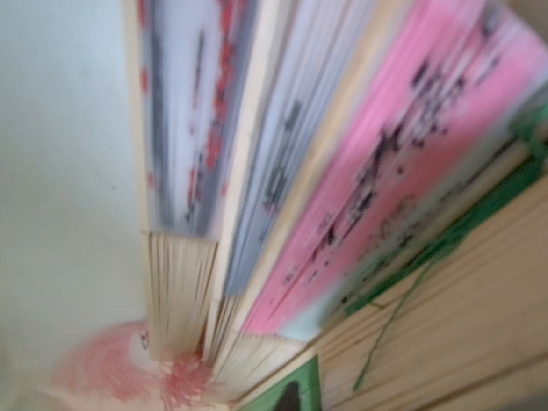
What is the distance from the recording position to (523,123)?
53mm

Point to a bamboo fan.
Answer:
[519, 259]

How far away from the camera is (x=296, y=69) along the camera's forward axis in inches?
2.49

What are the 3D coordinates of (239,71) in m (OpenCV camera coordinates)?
(-0.006, -0.025, 0.068)

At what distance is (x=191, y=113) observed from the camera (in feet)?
0.257

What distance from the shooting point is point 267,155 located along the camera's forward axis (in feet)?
0.264

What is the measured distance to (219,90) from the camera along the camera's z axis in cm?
7.3

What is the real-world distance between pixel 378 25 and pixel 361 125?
0.68 inches

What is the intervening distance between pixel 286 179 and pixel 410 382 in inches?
2.23

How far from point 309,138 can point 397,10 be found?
30 mm

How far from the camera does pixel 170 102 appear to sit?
0.078 meters

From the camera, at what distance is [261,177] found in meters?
0.085

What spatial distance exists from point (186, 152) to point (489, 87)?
0.070m

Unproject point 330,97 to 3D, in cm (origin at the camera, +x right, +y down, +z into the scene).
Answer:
(1.2, -2.0, 6.3)

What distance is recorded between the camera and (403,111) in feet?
0.191
